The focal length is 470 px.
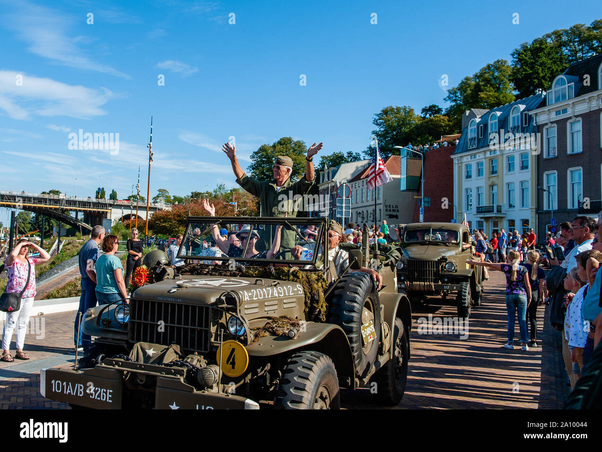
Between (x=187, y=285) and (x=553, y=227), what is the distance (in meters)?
21.9

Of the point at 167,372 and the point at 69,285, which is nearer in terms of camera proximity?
the point at 167,372

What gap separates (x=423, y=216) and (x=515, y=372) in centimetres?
4236

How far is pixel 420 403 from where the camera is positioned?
216 inches

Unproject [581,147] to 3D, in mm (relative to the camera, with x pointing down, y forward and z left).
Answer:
(-5049, 30227, -18142)

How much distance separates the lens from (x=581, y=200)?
2995 cm

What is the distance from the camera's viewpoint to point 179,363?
3.22 m

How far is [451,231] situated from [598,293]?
9.96 metres

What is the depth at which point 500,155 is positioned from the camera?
37.2m

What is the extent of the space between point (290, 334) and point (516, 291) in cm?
612

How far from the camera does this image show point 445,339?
9.23 m

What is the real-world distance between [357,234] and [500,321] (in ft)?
14.1

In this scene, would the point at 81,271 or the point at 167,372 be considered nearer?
the point at 167,372

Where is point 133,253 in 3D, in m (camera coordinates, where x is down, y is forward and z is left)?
(0.57, 9.56, 3.41)

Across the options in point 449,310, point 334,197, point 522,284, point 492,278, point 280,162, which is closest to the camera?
point 280,162

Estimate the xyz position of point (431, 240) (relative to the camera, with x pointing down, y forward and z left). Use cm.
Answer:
(39, 1300, -364)

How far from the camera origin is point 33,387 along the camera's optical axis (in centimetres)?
564

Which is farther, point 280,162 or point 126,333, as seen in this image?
point 280,162

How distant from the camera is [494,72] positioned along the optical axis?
174 feet

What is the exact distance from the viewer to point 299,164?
54189 millimetres

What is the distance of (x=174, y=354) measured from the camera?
344 centimetres

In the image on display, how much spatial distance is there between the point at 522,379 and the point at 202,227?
4.99 metres

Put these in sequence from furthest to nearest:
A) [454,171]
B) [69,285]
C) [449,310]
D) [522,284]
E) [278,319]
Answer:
[454,171]
[69,285]
[449,310]
[522,284]
[278,319]
